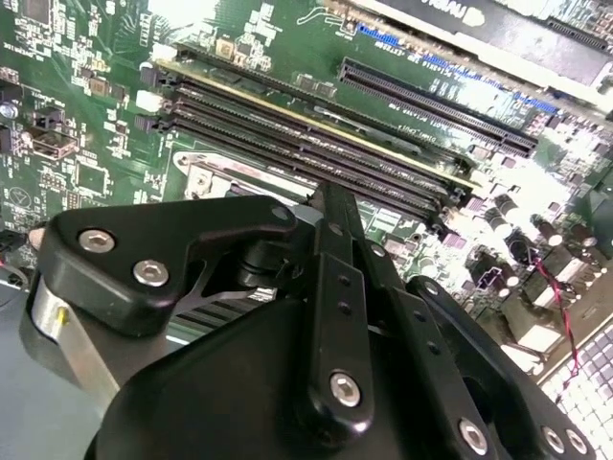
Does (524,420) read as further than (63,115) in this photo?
No

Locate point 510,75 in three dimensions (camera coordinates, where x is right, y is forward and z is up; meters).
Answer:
(0.053, 0.096, 0.039)

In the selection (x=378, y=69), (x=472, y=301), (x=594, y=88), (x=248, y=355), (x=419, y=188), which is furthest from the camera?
(x=472, y=301)

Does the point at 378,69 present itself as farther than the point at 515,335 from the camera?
No

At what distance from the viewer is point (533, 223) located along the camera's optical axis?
0.191 metres

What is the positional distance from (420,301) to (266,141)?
4.31 inches

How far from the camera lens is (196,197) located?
19.7 cm

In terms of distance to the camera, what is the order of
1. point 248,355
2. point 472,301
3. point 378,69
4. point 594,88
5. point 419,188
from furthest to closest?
point 472,301, point 419,188, point 378,69, point 594,88, point 248,355

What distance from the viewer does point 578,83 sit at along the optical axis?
3.71 inches

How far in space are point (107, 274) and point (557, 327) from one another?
0.683 feet

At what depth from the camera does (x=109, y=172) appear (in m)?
0.199

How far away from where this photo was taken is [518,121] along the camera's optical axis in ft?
0.549

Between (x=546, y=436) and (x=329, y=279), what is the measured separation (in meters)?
0.057

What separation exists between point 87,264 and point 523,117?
0.176 metres

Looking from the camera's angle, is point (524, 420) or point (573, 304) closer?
point (524, 420)

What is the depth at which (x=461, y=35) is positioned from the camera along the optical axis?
9.1 cm

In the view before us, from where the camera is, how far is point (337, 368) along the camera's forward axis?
0.068 m

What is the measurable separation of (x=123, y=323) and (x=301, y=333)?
35 millimetres

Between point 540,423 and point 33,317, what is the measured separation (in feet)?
0.369

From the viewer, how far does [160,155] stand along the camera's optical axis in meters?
0.192

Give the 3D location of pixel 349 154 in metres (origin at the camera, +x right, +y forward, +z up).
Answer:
(0.021, 0.182, 0.035)

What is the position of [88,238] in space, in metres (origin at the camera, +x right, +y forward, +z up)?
(-0.042, 0.074, -0.002)

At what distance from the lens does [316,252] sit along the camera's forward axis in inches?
4.18
